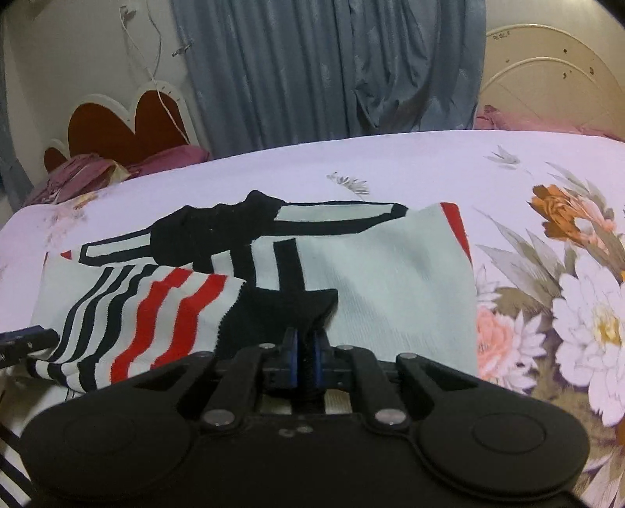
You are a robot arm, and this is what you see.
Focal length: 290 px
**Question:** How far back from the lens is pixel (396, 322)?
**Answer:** 0.165 m

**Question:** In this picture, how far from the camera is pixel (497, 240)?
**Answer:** 0.195 m

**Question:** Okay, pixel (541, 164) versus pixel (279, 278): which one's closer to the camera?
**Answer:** Pixel (279, 278)

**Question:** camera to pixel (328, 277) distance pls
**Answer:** 0.201 m

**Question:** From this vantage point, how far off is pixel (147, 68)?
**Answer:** 1.108 m

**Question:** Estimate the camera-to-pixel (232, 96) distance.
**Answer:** 1.192 m

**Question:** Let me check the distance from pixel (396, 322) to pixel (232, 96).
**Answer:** 1.392 m

